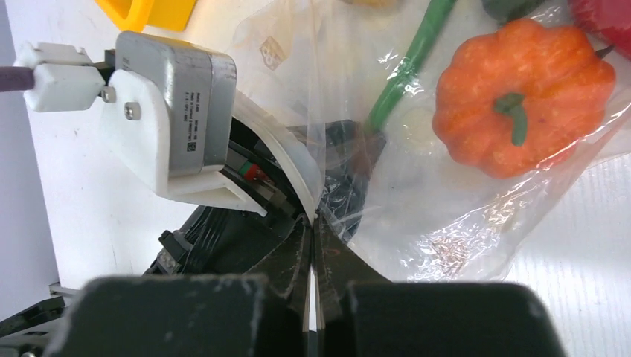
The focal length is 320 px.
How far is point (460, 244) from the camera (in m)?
0.23
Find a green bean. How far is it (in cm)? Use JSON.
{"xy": [405, 74], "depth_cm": 23.4}
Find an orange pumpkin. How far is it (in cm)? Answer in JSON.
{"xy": [514, 89], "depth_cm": 17.6}
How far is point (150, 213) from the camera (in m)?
0.42
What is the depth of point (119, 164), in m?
0.45
